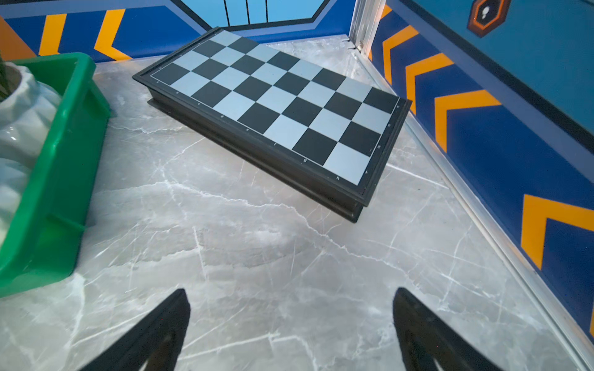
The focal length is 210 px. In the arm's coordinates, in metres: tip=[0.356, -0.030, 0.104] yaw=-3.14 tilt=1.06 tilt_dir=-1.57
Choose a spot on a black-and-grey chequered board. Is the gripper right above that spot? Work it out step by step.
Black-and-grey chequered board: pixel (320, 113)
Where the gripper would land: (289, 314)
Error right in the picture ≈ 0.032 m
Error up in the picture ≈ 0.182 m
Picture right, in the arm's axes = (cos(yaw), sin(yaw)) = (cos(-3.14), sin(-3.14)) = (-1.000, -0.002)
Picture up, in the arm's axes = (-sin(yaw), cos(yaw)) = (0.002, -1.000)
Move = error right * picture right + error up * picture up = 0.032 * (-1.000, -0.002) + 0.182 * (0.002, -1.000) = (-0.032, -0.182) m
New position = tip + move = (0.356, -0.030) + (-0.032, -0.182) = (0.324, -0.212) m
Length of the move = sqrt((-0.032)^2 + (-0.182)^2) = 0.185 m
Lined up (within 0.02 m)? 0.185 >= 0.02, so no
